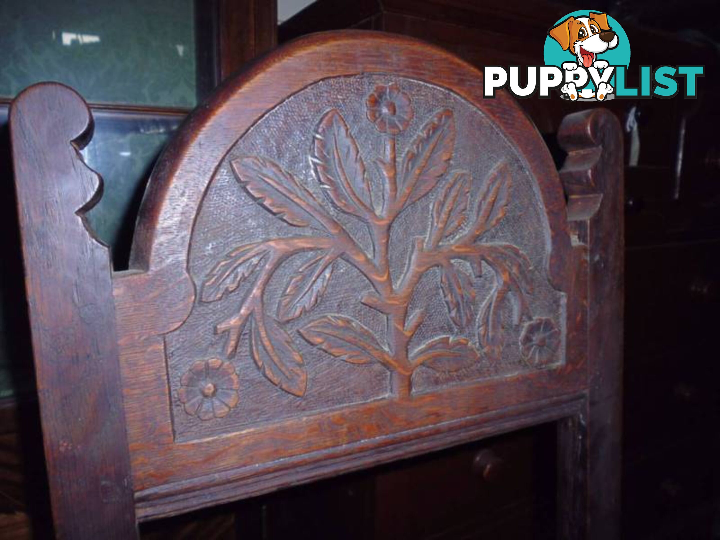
Q1. I'd like to know the width of the wooden panel seen at (x=356, y=255). Measure in inches. Leave out the unit.
A1. 15.7

